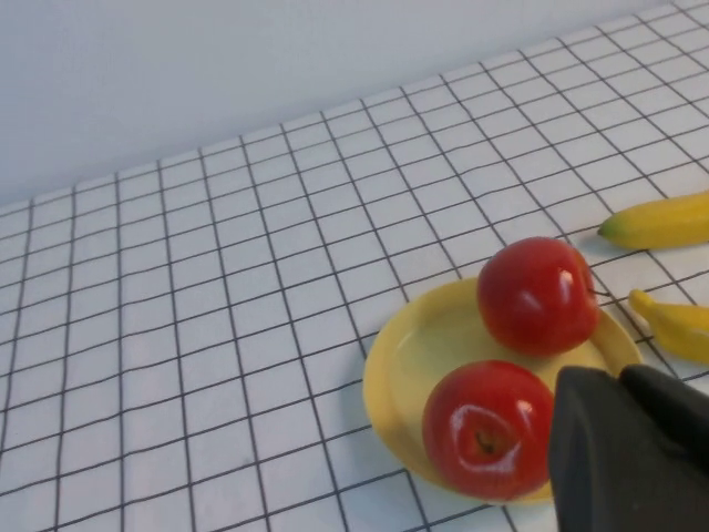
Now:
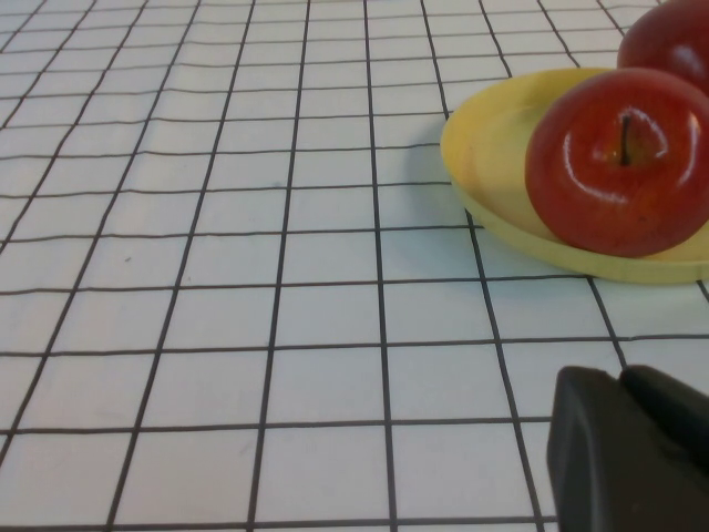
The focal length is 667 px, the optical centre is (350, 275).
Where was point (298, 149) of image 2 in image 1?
[254, 414]
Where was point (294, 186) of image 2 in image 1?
[260, 460]
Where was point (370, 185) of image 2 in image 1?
[320, 442]
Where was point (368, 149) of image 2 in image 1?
[309, 399]
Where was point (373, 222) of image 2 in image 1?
[332, 484]
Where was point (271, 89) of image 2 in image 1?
[215, 346]
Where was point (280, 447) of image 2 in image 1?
out of view
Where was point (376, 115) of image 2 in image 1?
[306, 357]
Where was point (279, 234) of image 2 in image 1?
[263, 518]
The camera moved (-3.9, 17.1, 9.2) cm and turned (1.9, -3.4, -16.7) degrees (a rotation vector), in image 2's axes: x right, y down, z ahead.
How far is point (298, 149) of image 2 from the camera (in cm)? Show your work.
Same point in image 1: (254, 414)
Lens distortion: small
With the camera's turn undone = (254, 414) rotated by (-1.9, 3.4, 16.7) degrees = (254, 408)
Parallax in y = 408 - 149 = 259 px
Pixels from centre = 408 - 275 = 133 px
Depth = (focal length * move down - pixels from centre * move ahead) / parallax = (667 * 17.1 - 133 * 9.2) / 259 = (11405.7 - 1223.6) / 259 = 10182.1 / 259 = 39.3 cm
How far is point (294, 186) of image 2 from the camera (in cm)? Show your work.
Same point in image 1: (260, 460)
Lens distortion: small
With the camera's turn undone = (260, 460) rotated by (-1.9, 3.4, 16.7) degrees = (246, 454)
Parallax in y = 454 - 186 = 268 px
Pixels from centre = 454 - 275 = 179 px
Depth = (focal length * move down - pixels from centre * move ahead) / parallax = (667 * 17.1 - 179 * 9.2) / 268 = (11405.7 - 1646.8) / 268 = 9758.9 / 268 = 36.4 cm
